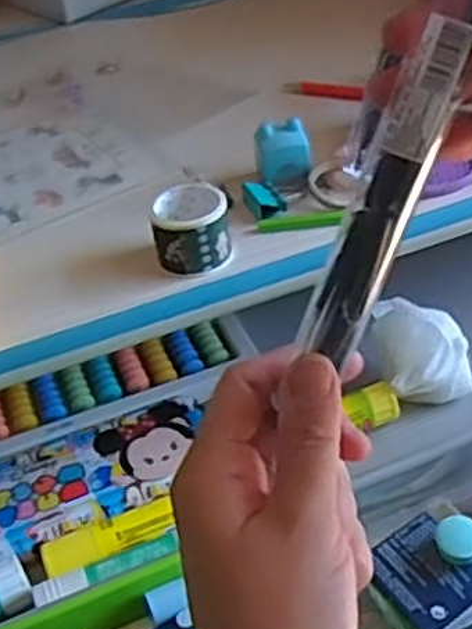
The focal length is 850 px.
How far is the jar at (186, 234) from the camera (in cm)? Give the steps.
Opposite edges: (192, 181), (192, 275)
True span ≈ 4.6 cm
Span in pixels = 275 - 181 = 94 px
Distance from the camera = focal length * true span / span in pixels = 850 * 4.6 / 94 = 41.6 cm
